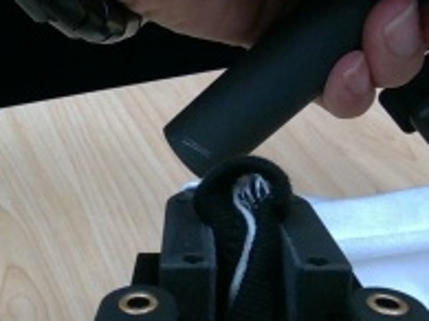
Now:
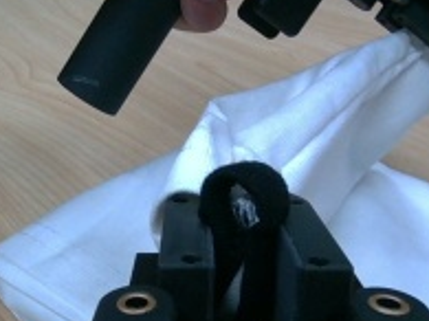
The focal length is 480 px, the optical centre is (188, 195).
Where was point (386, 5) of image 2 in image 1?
moved
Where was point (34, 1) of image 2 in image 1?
hidden
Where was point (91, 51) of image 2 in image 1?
moved
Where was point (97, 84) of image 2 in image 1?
moved
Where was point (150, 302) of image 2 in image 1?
on the gripper
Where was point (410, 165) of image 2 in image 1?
out of view
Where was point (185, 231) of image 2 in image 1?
on the gripper
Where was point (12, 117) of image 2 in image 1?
out of view
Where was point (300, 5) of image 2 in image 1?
moved
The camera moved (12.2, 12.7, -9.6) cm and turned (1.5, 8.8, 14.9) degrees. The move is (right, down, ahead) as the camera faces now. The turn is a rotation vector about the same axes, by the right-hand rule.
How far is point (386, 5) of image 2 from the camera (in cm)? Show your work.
Match in image 1: it moved, so can't triangulate
Depth ~ 17.2 cm
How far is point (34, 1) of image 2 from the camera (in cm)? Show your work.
Match in image 1: hidden, so can't triangulate
Depth ~ 49.6 cm
